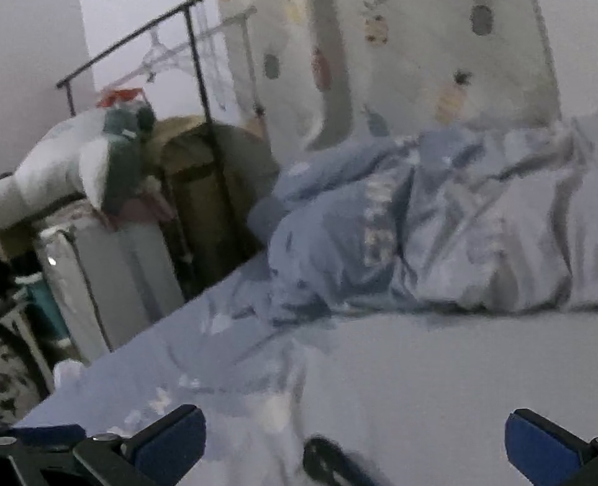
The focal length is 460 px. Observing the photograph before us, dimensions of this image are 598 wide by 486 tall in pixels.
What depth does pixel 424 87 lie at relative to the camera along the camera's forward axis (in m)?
1.231

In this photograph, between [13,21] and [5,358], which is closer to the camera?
[5,358]

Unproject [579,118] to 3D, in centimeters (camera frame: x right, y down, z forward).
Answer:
(66.9, -32.7, 97.3)

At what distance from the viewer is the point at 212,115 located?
63.24 inches

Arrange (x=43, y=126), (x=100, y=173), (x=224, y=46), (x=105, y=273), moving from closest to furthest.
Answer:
1. (x=100, y=173)
2. (x=105, y=273)
3. (x=224, y=46)
4. (x=43, y=126)

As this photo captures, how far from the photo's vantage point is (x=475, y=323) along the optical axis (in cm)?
73.3

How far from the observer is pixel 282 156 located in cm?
159.0

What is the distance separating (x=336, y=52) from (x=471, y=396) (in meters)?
1.111

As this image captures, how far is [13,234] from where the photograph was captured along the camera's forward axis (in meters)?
1.389

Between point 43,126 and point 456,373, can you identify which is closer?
point 456,373

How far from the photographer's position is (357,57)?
51.85 inches

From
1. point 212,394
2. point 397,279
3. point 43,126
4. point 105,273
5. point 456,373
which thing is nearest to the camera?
point 456,373

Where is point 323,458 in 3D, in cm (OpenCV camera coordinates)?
(2.4, 23.9, 48.3)

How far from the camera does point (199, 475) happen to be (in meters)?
0.544

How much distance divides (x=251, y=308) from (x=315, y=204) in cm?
26.5

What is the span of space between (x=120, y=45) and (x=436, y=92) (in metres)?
1.212

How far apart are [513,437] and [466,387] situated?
0.524 meters

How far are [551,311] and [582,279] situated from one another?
0.077 metres

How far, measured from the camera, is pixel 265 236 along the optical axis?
1.354 metres

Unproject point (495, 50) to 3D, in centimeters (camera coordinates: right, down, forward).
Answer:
(48.9, -51.8, 107.3)

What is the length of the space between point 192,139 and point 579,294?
4.229ft

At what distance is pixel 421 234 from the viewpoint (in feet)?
2.921
